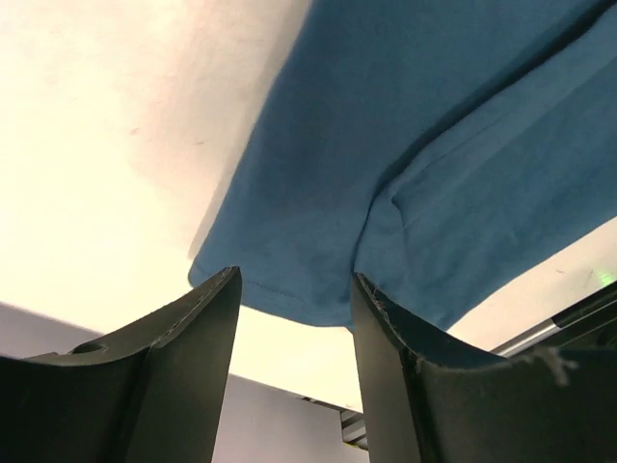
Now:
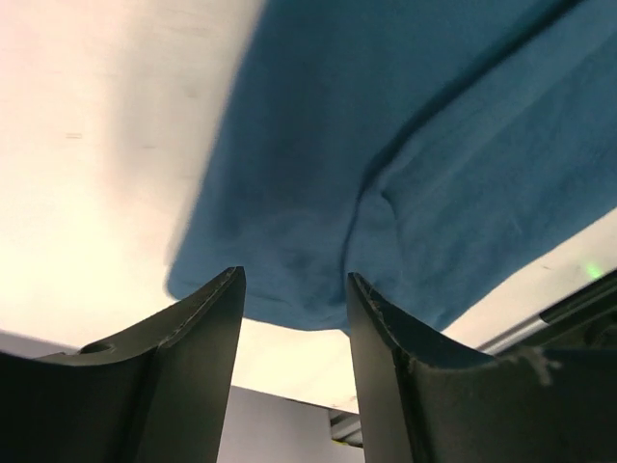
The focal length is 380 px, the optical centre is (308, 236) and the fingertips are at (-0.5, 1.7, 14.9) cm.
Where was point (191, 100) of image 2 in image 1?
[241, 102]
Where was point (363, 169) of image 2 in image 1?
[376, 178]
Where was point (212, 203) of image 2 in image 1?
[238, 201]
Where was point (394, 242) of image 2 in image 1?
[400, 246]
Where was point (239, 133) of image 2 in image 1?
[271, 138]
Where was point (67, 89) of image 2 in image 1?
[134, 88]
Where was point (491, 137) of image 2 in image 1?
[491, 155]
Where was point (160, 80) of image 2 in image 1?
[216, 83]
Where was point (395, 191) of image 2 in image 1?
[404, 199]
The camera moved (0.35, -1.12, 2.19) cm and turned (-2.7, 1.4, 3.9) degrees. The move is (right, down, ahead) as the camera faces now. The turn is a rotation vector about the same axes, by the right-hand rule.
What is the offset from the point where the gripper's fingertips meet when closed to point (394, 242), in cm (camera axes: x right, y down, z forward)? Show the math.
Same point in image 1: (400, 246)
Lens distortion: small
With the camera's turn undone = (400, 246) rotated by (2.7, -1.4, -3.9) degrees = (390, 222)
Disparity in y = 222 - 242 = -20 px
Pixels from centre = 222 - 236 = -14 px
Depth = (focal length * move down - pixels from centre * move ahead) / disparity = (380 * (-1.12) - (-14) * 2.19) / (-20) = (-425.6 - (-30.66)) / (-20) = -394.94 / (-20) = 19.7 cm
Right of the camera = (x - centre x) * depth / focal length = (394 - 308) * 19.7 / 380 = 4.5 cm
Down from the camera = (y - centre y) * depth / focal length = (242 - 236) * 19.7 / 380 = 0.3 cm
Offset = (right, down, depth) - fingertips = (4.5, 0.3, 19.7) - (-0.5, 1.7, 14.9) = (5.0, -1.4, 4.8) cm
Between the fingers? no
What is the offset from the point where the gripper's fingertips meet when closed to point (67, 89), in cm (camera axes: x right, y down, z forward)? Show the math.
Same point in image 1: (134, 88)
Lens distortion: small
With the camera's turn undone = (134, 88) rotated by (2.7, -1.4, -3.9) degrees = (109, 78)
Disparity in x = 109 - 67 = 42 px
Pixels from centre = 109 - 308 = -199 px
Depth = (focal length * move right - pixels from centre * move ahead) / disparity = (380 * 0.35 - (-199) * 2.19) / 42 = (133 - (-435.81)) / 42 = 568.81 / 42 = 13.5 cm
Right of the camera: about -8.7 cm
Down from the camera: about -5.3 cm
Offset = (right, down, depth) - fingertips = (-8.7, -5.3, 13.5) - (-0.5, 1.7, 14.9) = (-8.2, -7.0, -1.4) cm
Between the fingers? no
